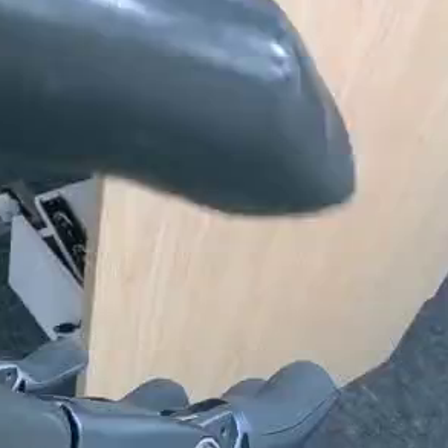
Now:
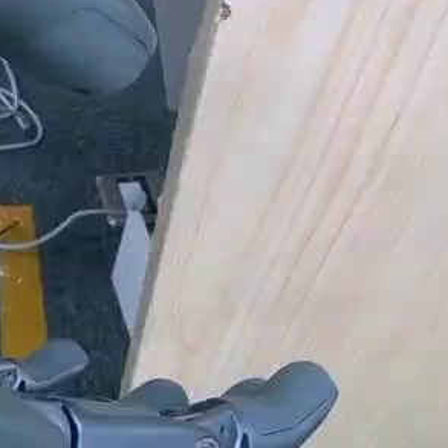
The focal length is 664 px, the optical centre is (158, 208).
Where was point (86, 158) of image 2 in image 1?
out of view
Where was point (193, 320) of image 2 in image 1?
[129, 253]
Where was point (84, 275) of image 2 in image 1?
out of view
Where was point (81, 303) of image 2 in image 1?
out of view
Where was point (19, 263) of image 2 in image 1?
out of view
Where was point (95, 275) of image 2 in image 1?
out of view
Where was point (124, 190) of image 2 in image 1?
out of view
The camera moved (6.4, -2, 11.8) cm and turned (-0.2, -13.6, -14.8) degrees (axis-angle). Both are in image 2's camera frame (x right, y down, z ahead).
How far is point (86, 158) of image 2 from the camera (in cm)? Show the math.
Same point in image 1: out of view, so can't triangulate
Estimated depth ≈ 118.1 cm
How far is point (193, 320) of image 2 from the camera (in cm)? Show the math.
Same point in image 1: (129, 253)
Lens distortion: small
With the camera's turn undone = (129, 253) rotated by (0.2, 13.6, 14.8) degrees = (276, 263)
Shift in x = 276 − 193 = 83 px
Pixels from centre = 276 − 158 = 118 px
Depth = (focal length × move right − pixels from centre × move ahead) / shift = (664 × 6.4 − 118 × 11.8) / 83 = (4249.6 − 1392.4) / 83 = 2857.2 / 83 = 34.4 cm
